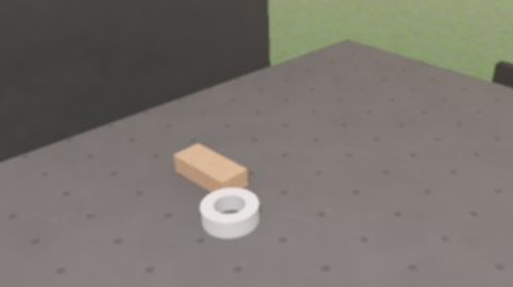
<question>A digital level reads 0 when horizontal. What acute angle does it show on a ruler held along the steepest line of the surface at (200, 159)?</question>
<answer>around 1°</answer>
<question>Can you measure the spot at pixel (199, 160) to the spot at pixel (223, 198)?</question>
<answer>around 2.8 inches</answer>
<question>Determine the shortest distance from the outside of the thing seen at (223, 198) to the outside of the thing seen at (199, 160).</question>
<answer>around 0.3 inches</answer>
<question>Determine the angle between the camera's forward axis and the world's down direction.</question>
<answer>around 60°</answer>
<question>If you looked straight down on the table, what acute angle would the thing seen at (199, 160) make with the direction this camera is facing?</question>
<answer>around 43°</answer>
